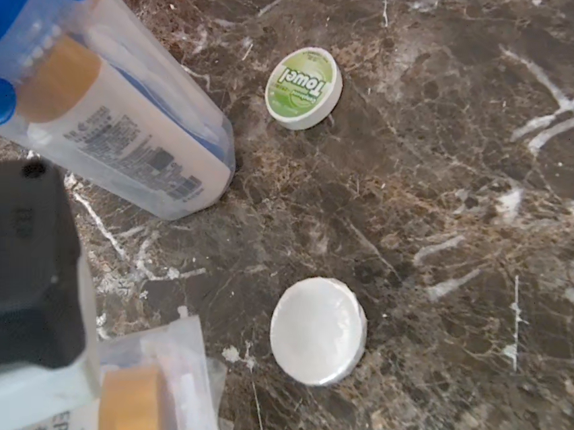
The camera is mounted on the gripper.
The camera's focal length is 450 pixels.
(1) The green-labelled round packet — how wide is it in reality?
Solution: 4.4cm
(2) Tell me the distance from the camera to the green-labelled round packet.
Solution: 25.7cm
